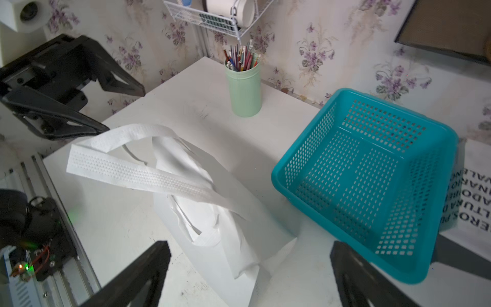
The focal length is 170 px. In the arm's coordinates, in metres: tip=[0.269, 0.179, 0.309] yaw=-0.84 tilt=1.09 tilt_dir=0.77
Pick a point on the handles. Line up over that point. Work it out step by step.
Handles: pixel (138, 172)
Going straight down, the gripper lands at: (258, 277)
Gap right in the picture ≈ -0.103 m
Gap up in the picture ≈ 0.063 m
Picture right, in the arm's axes = (cos(yaw), sin(yaw)) = (cos(-0.84), sin(-0.84)) = (0.667, -0.745)
Picture up, in the arm's axes = (-sin(yaw), cos(yaw)) = (0.745, 0.667)
Move = gap right * picture right + gap up * picture up = -0.103 * (0.667, -0.745) + 0.063 * (0.745, 0.667) = (-0.022, 0.119) m
Target = tip + move = (0.269, 0.179) + (-0.022, 0.119) = (0.247, 0.298) m
Length of the move = sqrt((-0.022)^2 + 0.119^2) = 0.121 m
Lined up before the move (within 0.02 m)? 0.121 >= 0.02, so no
